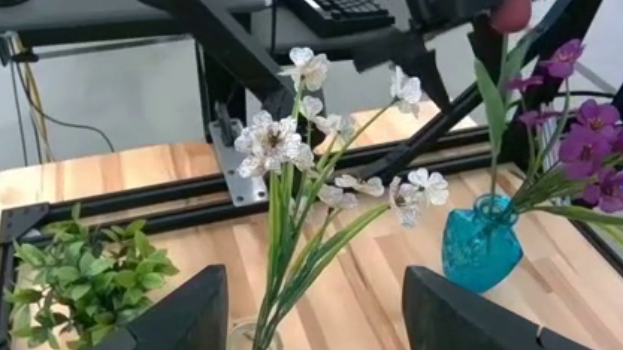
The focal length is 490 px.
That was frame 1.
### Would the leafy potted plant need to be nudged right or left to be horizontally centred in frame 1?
Right

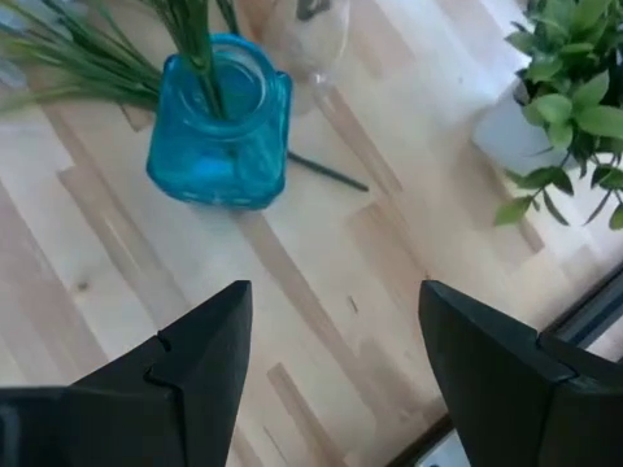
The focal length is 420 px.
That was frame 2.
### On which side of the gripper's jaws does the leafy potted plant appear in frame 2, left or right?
Right

